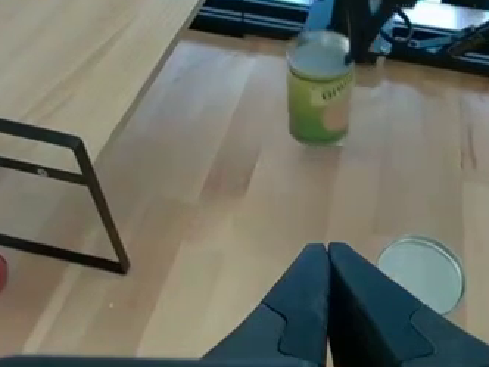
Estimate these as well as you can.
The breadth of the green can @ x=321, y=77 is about 6.5 cm.
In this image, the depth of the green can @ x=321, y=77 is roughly 47.1 cm.
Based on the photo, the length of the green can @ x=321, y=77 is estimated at 12.1 cm.
